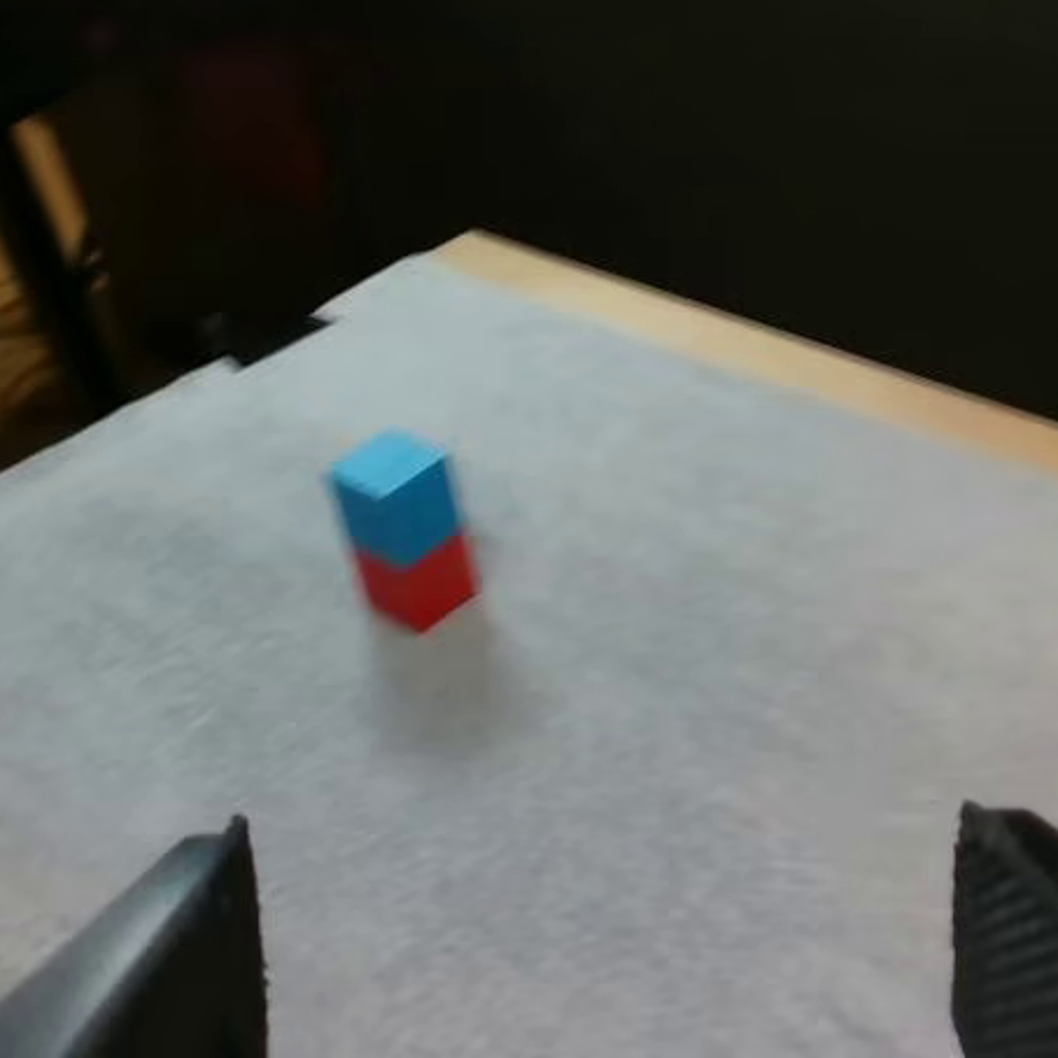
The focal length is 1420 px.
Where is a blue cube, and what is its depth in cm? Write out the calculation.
Pixel: (392, 485)
Edge pixels: (378, 437), (418, 557)
Size in the image = √((418 - 378)² + (557 - 437)²) = 126 px
Actual size ≈ 5.6 cm
Depth = focal length × actual size / size in the image = 1420 × 5.6 / 126 = 63.1 cm
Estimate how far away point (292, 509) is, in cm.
73.1
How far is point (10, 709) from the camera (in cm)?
63.5
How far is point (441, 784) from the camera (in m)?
0.564
